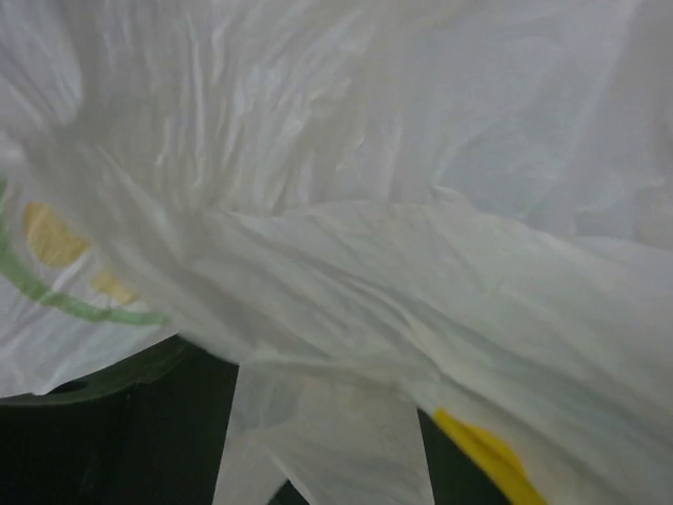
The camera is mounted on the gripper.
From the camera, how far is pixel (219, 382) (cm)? about 12.5 centimetres
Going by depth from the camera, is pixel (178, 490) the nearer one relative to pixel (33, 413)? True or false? false
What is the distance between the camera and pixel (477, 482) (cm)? about 7.3 centimetres
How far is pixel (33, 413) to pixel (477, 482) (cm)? about 7.0 centimetres
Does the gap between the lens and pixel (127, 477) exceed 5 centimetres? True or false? true
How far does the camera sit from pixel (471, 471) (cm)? about 7.7 centimetres
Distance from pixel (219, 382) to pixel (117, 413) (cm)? about 6.0 centimetres
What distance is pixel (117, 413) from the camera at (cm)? about 6.7 centimetres
